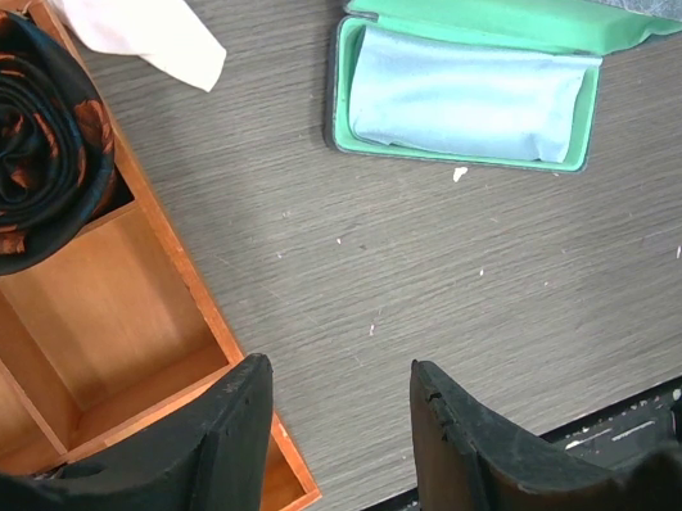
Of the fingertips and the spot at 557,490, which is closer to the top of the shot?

The fingertips

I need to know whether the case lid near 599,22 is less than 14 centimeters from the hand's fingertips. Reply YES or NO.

NO

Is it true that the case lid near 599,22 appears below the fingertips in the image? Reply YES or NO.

NO

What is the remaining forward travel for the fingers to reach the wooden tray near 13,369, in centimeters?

4.8 centimeters

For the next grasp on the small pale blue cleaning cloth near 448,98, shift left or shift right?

Right

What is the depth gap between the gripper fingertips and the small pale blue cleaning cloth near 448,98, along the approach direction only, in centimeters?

20.4 centimeters

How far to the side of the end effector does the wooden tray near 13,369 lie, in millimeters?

142 millimeters to the left

